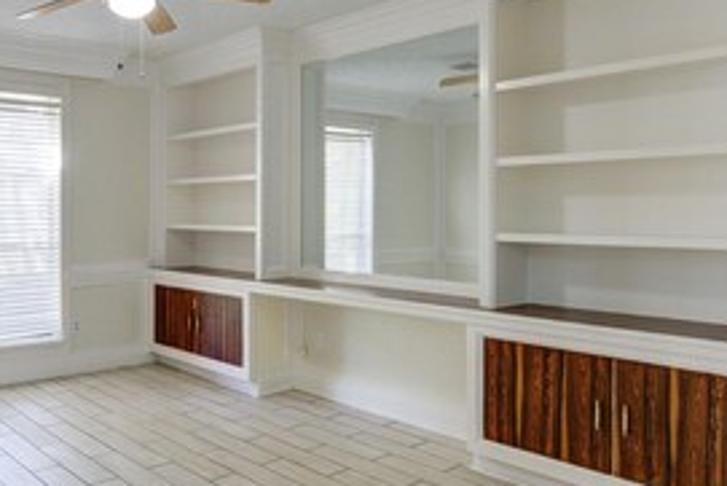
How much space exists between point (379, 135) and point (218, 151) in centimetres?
158

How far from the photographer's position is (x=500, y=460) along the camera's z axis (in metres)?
3.57

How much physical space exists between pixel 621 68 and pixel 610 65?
0.06 meters

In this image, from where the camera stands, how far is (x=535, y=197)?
3848mm

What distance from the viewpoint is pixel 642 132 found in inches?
139

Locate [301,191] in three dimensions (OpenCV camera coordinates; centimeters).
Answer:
(-48, -37, 496)

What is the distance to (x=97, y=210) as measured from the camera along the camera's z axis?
5.23 meters

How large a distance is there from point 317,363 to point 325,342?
0.17m

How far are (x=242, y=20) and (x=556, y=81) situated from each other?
2.06 metres

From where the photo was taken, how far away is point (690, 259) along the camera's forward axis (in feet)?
11.3

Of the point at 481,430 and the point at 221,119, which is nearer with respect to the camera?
the point at 481,430

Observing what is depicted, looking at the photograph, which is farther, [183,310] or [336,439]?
[183,310]

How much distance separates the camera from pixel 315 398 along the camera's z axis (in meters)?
4.86

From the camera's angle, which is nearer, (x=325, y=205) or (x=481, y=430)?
(x=481, y=430)

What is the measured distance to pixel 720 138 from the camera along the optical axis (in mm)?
3315

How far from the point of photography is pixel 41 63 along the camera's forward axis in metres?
4.62

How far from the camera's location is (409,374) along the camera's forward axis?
14.6 feet

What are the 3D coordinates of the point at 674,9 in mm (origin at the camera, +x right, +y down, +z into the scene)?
(1295, -1032, 3415)

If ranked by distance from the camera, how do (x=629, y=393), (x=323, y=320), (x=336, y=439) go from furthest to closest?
1. (x=323, y=320)
2. (x=336, y=439)
3. (x=629, y=393)

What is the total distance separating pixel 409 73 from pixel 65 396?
3.11 metres

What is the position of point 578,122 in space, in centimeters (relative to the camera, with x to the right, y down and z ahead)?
(98, -60, 371)

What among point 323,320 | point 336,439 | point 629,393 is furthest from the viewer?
point 323,320

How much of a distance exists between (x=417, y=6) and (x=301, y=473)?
8.79 feet
